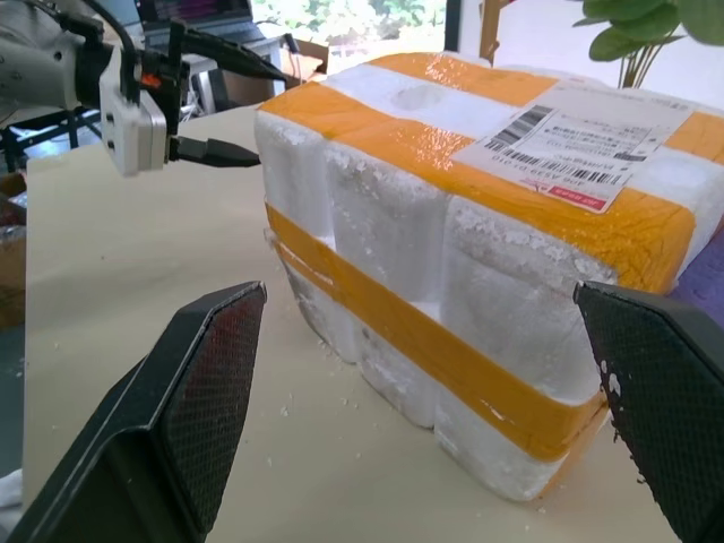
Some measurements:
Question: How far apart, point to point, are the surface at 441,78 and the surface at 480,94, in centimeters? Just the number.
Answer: 3.5

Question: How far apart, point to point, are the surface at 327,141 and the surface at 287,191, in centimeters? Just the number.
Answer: 6.0

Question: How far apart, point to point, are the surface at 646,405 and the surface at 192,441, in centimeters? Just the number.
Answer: 7.5

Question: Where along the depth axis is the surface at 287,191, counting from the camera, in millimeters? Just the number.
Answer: 268

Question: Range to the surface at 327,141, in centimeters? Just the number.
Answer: 21.7

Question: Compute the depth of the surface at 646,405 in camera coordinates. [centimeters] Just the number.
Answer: 7.5

